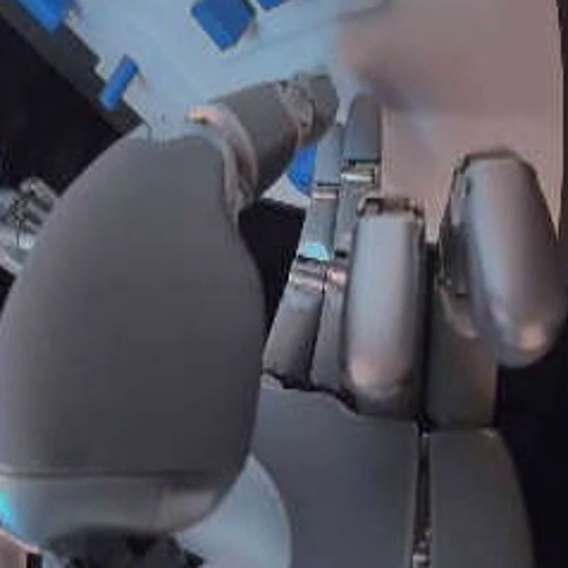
The point at [215, 13] lies at roughly 4.2 inches from the camera.
Measured from the camera, the point at [163, 106] sits behind the point at [215, 1] by 7.2 inches.
Between the point at [499, 20] and the point at [461, 25], the distance is 0.5 inches.
The distance of the point at [196, 96] from the point at [163, 106] is about 3.3 inches.
The real-world distance between the point at [215, 1] and the point at [344, 89] is approximately 2.5 inches.
The distance from the camera to the point at [196, 96] comes out to 9.0 inches.
Looking through the camera, the point at [344, 89] is about 5.2 inches away.
Measured from the camera, the point at [499, 20] is 2.7 inches away.
